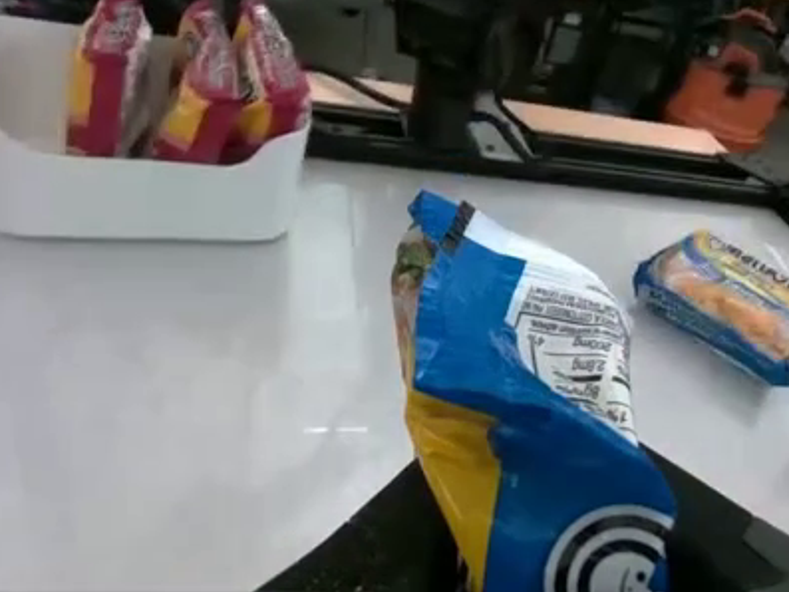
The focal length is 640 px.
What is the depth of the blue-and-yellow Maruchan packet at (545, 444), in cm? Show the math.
Physical size ≈ 2.5 cm
Opposite edges: (423, 472), (633, 425)
Size in the image = √((633 − 423)² + (472 − 425)²) = 215 px
Depth = focal length × physical size / size in the image = 640 × 2.5 / 215 = 7.4 cm
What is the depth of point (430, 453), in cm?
7.6
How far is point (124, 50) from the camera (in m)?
0.34
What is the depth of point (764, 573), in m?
0.06
